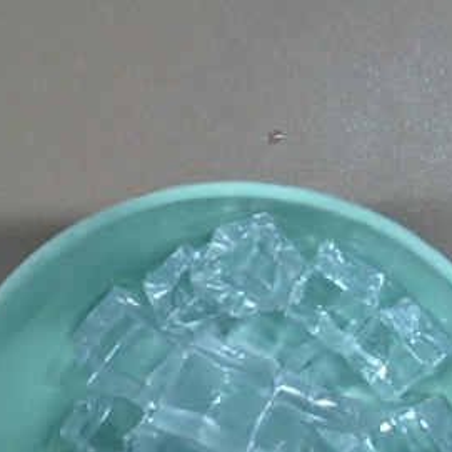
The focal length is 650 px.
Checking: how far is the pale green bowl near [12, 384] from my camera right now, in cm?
~15.3cm.

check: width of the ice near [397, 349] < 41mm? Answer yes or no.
Yes.

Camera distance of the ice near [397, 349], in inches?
~6.4in.

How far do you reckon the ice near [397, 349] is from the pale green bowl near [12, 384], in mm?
~94mm.

